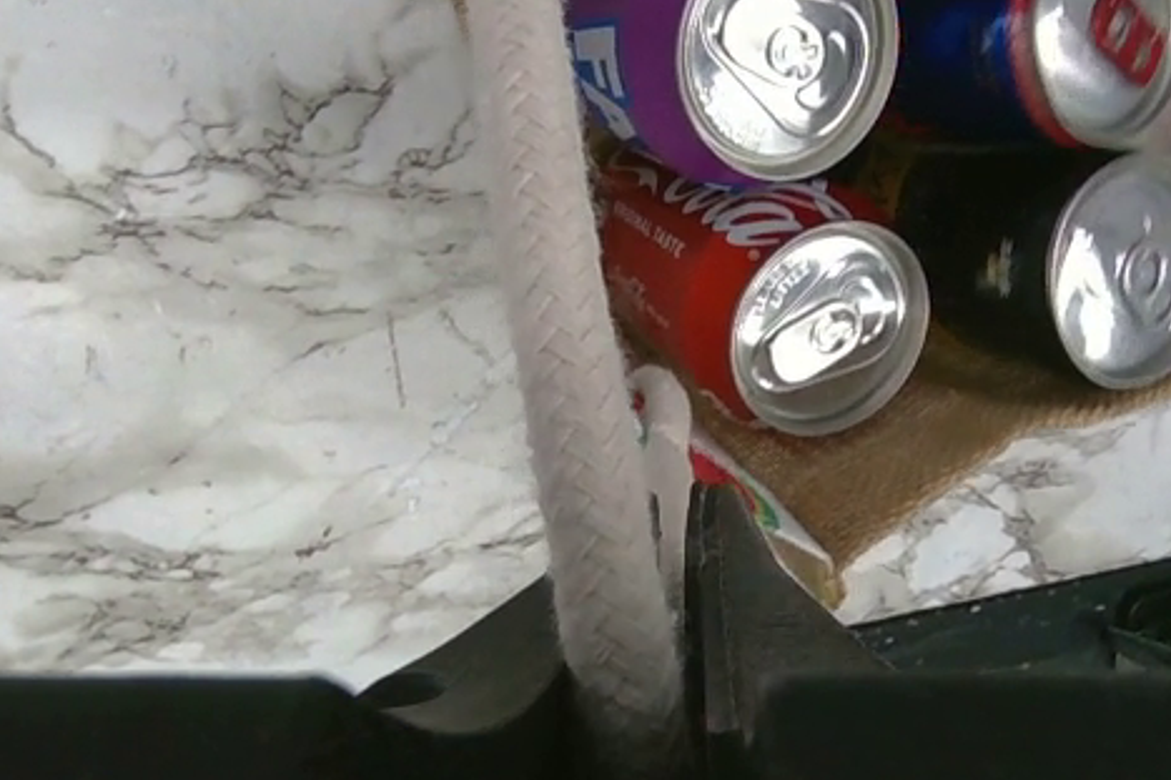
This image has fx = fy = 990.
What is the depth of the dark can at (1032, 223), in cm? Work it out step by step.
True span ~ 5.1 cm
Endpoints: (1024, 354), (1038, 149)
Span in the image = sqrt((1038 - 1024)**2 + (354 - 149)**2) = 205 px
Depth = focal length * true span / span in the image = 990 * 5.1 / 205 = 24.6 cm
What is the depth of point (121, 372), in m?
0.280
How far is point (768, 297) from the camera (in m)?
0.221
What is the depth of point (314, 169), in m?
0.283
